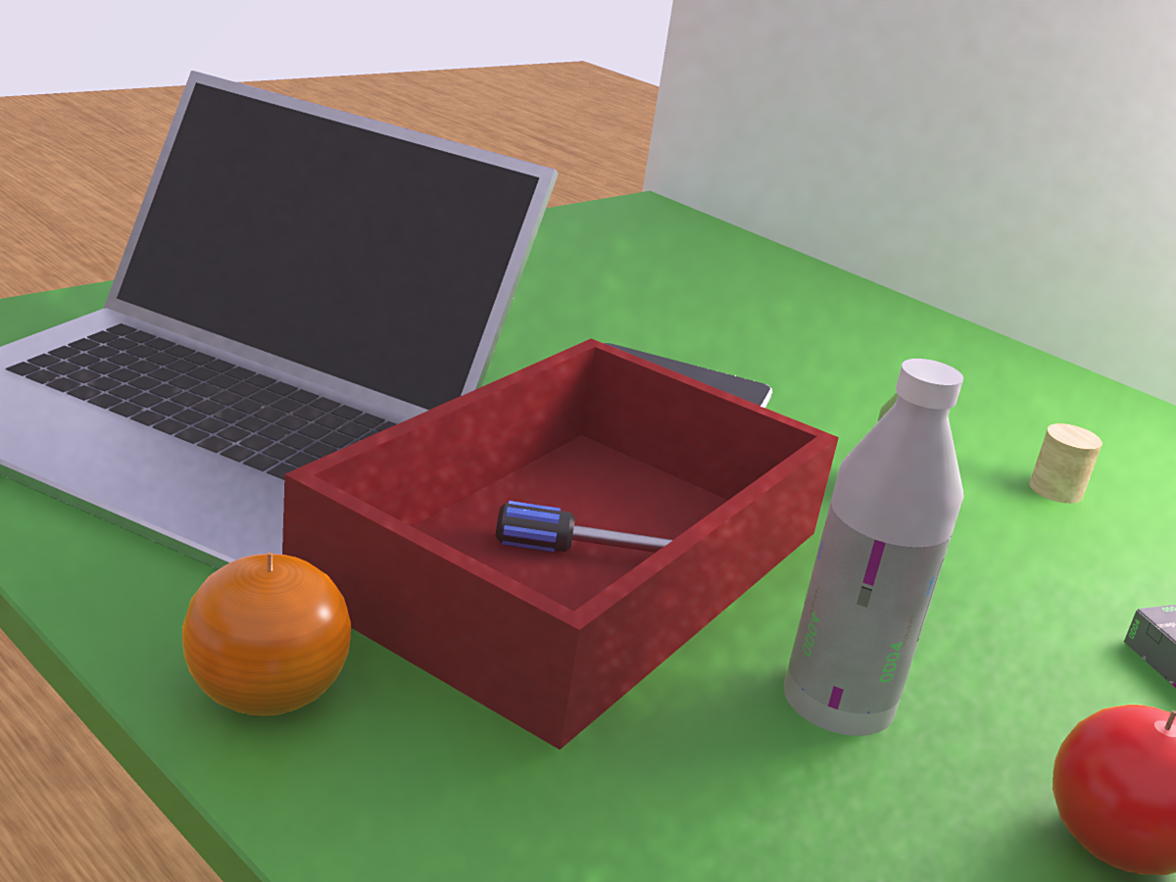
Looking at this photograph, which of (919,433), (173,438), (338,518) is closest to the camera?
(919,433)

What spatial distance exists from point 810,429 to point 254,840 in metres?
0.447

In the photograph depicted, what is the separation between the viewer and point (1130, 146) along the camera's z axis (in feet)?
3.785

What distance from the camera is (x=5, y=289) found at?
326.3 cm

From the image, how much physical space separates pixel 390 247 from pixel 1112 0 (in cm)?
68.1

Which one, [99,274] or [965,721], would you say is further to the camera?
[99,274]

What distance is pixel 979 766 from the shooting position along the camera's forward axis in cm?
68.6

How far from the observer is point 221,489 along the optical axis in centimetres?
80.5

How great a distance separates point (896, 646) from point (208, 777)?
348mm

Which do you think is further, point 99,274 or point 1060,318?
point 99,274

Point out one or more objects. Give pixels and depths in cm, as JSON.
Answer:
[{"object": "bottle", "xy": [879, 560], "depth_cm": 64.5}, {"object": "screwdriver", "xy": [560, 530], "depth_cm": 79.6}]

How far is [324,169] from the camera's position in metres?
0.975

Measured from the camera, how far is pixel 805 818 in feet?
2.076

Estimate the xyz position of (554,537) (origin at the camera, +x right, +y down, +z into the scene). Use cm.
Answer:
(-2.1, 6.0, 79.5)

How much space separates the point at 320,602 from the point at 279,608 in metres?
0.022

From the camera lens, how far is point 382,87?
5701 millimetres

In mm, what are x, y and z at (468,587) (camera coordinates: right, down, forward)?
(-60, 74, 653)

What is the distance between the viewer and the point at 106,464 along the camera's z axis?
2.668 feet
